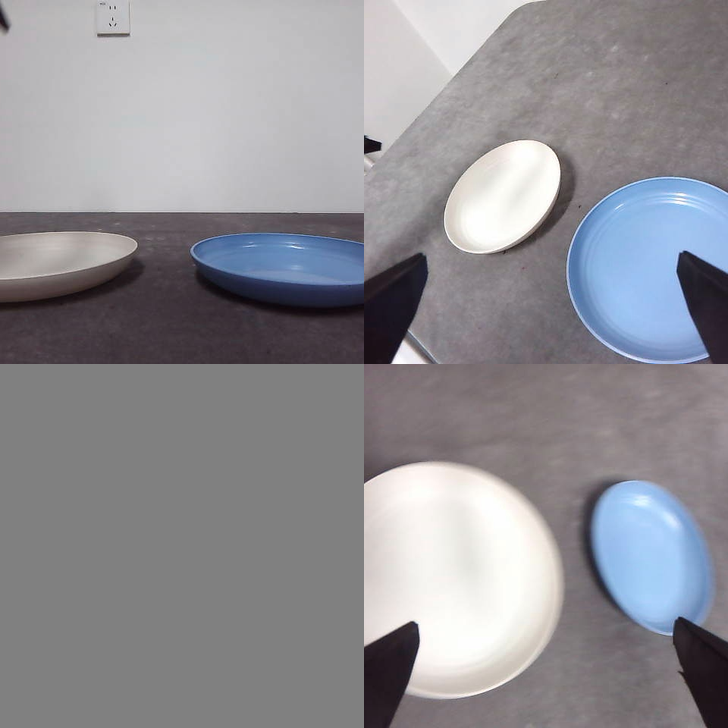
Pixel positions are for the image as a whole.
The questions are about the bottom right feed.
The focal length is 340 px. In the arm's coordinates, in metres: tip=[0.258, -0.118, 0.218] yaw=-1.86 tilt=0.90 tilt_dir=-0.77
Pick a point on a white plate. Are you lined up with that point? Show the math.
White plate: pixel (440, 577)
Spot straight below the gripper: (430, 667)
Offset right in the image ~ -0.002 m
Offset up in the image ~ 0.076 m
Image right, in the arm's axes = (cos(yaw), sin(yaw)) = (cos(-1.86), sin(-1.86)) = (-0.285, -0.958)
Image up, in the arm's axes = (-sin(yaw), cos(yaw)) = (0.958, -0.285)
Move = offset right * image right + offset up * image up = -0.002 * (-0.285, -0.958) + 0.076 * (0.958, -0.285) = (0.073, -0.020) m
Target = tip + move = (0.258, -0.118) + (0.073, -0.020) = (0.331, -0.138) m
Length of the move = sqrt(0.073**2 + (-0.020)**2) = 0.076 m
Lined up (within 0.02 m)? 0.076 >= 0.02, so no
